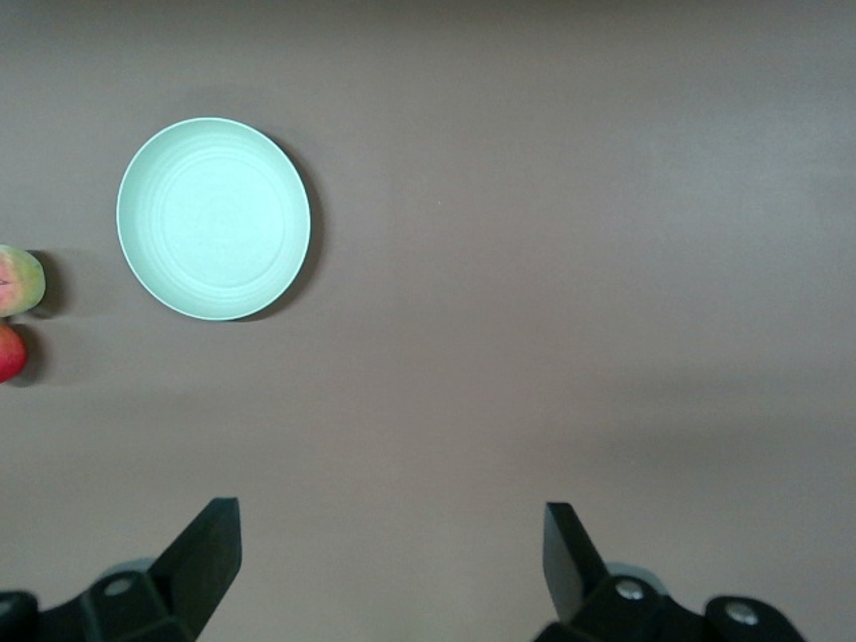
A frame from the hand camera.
> How far does the peach at (18, 281) lie from the point of view of this shot, in centimetres?
57.9cm from the camera.
> What's the 3D distance the green plate at (216, 218) to the peach at (18, 281), in centimetres?
It's about 22.9cm.
> What's the range from the camera to the green plate at (216, 218), in centimetres?
Approximately 60.5cm.
> Grasp planning: width of the green plate at (216, 218), in centimetres?
It's about 22.6cm across.
